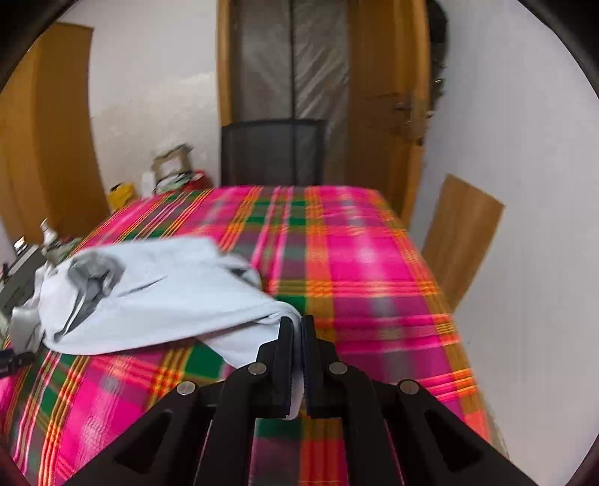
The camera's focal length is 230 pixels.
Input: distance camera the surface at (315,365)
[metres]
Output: roughly 0.081 metres
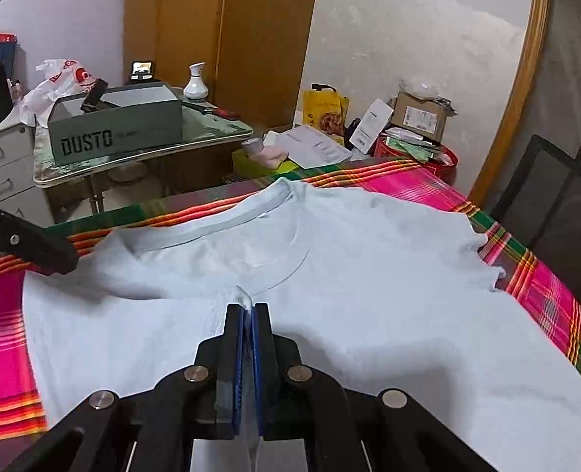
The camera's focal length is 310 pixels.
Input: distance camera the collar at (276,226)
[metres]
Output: roughly 0.293 metres
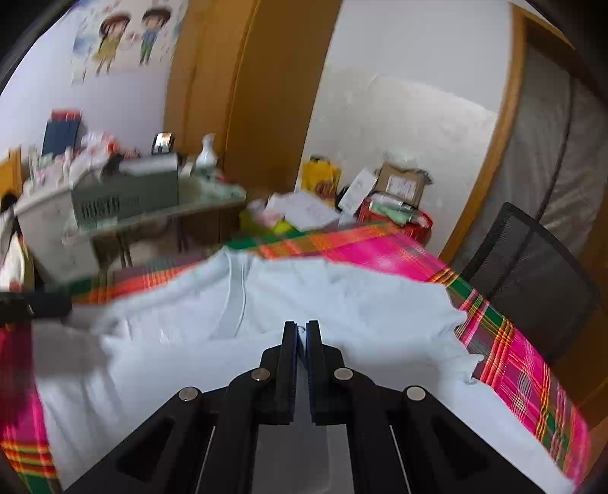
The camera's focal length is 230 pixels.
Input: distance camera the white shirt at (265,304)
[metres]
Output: roughly 0.198 metres
